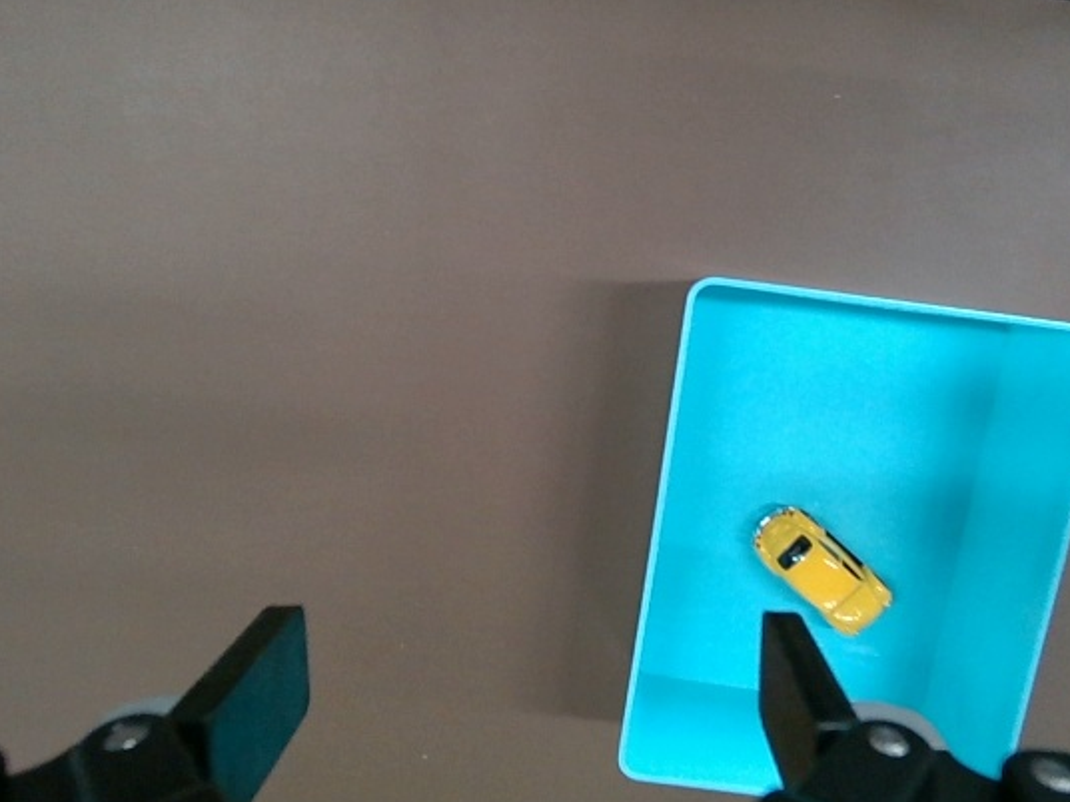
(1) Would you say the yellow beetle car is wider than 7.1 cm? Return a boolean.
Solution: False
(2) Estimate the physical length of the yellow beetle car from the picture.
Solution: Approximately 10 cm.
